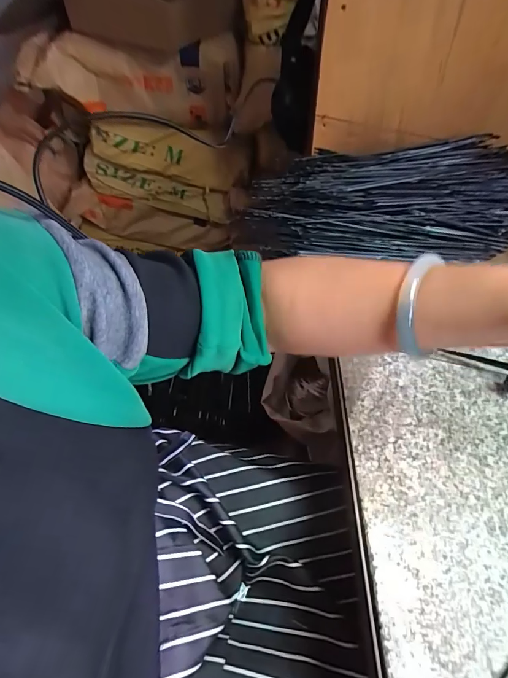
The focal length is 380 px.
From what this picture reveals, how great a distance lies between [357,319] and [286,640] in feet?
1.219

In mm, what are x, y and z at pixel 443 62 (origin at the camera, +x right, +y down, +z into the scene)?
(254, -370, 507)

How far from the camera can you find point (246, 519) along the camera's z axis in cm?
46.0

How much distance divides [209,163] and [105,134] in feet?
1.010

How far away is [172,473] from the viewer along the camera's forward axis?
0.455 meters

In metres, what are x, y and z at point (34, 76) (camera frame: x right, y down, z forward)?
(-0.532, -0.635, 0.917)

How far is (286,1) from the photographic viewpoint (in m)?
0.868

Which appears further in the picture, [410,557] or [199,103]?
[199,103]

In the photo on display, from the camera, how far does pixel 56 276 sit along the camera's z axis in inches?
8.40

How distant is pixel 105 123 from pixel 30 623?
118.1cm

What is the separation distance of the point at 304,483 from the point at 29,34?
3.729ft

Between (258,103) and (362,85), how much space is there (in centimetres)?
27.1

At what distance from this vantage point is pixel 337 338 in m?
0.282

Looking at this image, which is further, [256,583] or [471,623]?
[256,583]

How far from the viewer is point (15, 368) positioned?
195 mm

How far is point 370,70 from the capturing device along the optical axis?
521mm

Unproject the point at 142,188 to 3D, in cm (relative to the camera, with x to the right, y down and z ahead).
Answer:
(-36.8, -49.3, 124.6)

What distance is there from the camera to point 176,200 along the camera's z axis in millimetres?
1251

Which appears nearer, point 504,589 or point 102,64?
point 504,589

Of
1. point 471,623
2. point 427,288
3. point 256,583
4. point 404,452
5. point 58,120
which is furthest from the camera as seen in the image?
point 58,120

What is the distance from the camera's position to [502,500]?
0.337 metres

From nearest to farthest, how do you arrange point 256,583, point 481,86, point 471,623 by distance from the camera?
point 471,623 < point 256,583 < point 481,86

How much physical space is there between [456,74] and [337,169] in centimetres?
20.7
